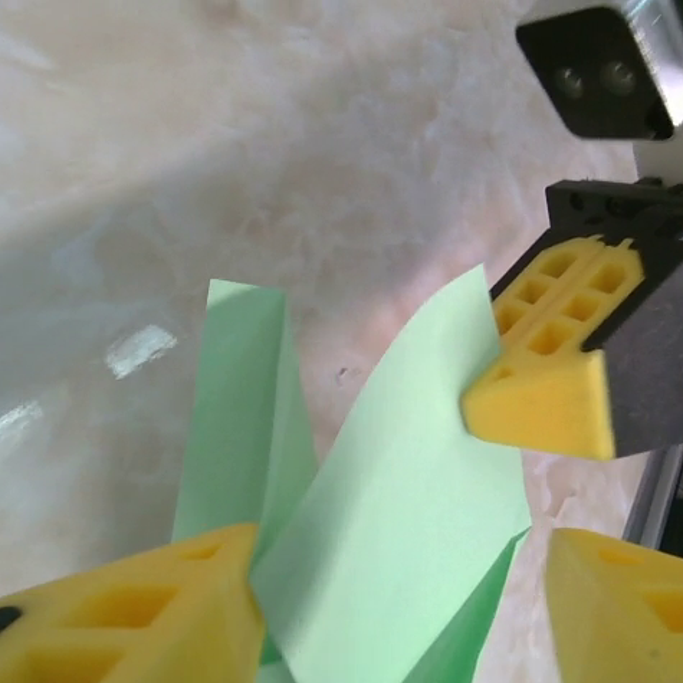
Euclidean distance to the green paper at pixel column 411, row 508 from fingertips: 1.4 in
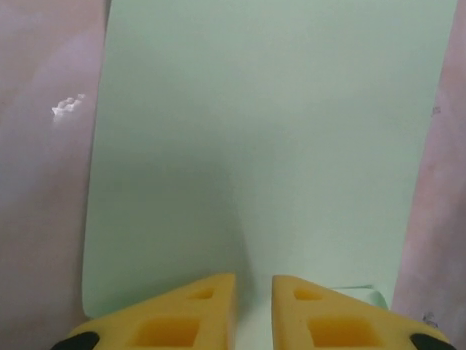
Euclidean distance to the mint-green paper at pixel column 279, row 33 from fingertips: 2.6 in
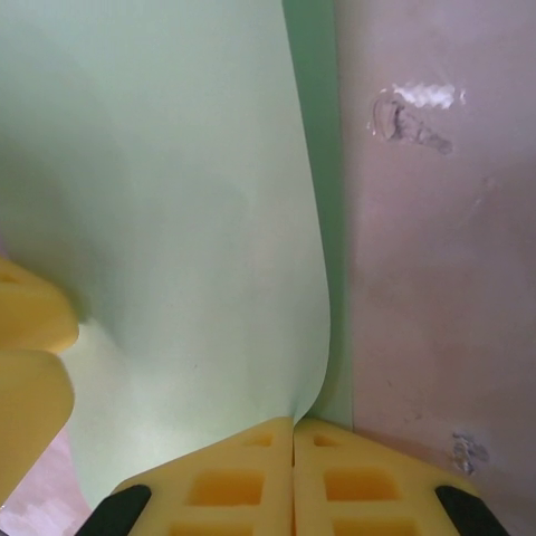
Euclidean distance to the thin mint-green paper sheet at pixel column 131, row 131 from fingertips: 2.8 in
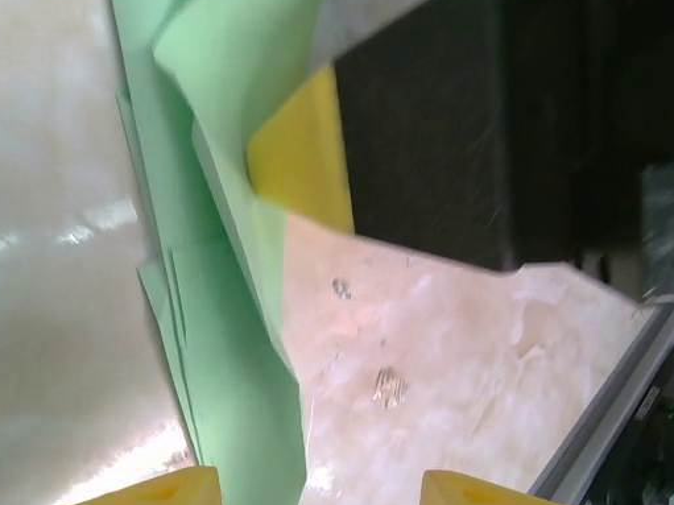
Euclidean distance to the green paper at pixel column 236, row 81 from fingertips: 4.1 in
